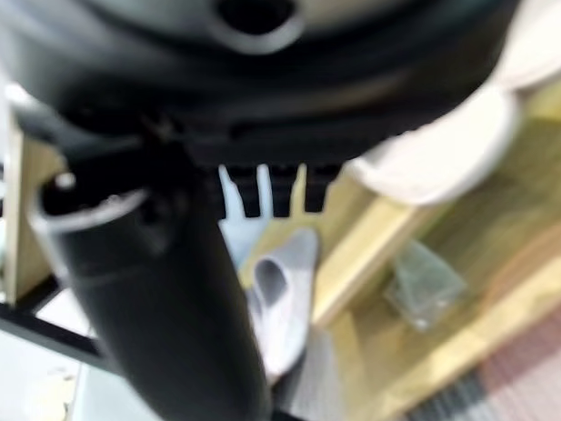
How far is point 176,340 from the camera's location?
63 mm

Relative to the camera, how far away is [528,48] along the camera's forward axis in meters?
0.156

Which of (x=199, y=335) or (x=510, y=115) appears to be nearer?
(x=199, y=335)

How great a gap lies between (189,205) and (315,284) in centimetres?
29.4

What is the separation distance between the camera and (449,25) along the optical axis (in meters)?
0.042

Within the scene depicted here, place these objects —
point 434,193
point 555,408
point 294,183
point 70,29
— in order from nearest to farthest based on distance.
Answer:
point 70,29, point 294,183, point 434,193, point 555,408

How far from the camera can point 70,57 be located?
0.043 metres

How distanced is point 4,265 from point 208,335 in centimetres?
37.3

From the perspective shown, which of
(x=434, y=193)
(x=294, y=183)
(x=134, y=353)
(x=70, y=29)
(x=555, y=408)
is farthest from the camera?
(x=555, y=408)

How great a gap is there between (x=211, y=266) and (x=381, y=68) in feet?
0.175

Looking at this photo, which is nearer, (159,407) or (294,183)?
(159,407)

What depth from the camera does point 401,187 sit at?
0.225m

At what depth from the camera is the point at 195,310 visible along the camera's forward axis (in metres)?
0.063

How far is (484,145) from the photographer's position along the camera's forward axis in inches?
6.42

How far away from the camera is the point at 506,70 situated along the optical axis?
0.543 ft

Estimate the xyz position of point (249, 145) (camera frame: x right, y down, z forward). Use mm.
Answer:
(-7, -15, 61)

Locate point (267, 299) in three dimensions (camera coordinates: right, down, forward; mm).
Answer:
(-19, 132, 398)

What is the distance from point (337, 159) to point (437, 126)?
18.6 cm

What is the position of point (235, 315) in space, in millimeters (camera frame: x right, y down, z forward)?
(-12, 28, 72)

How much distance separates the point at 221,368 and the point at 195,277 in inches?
1.14

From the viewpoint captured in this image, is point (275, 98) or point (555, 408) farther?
point (555, 408)

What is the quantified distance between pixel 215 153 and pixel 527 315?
356 millimetres

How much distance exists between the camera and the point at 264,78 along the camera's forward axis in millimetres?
47
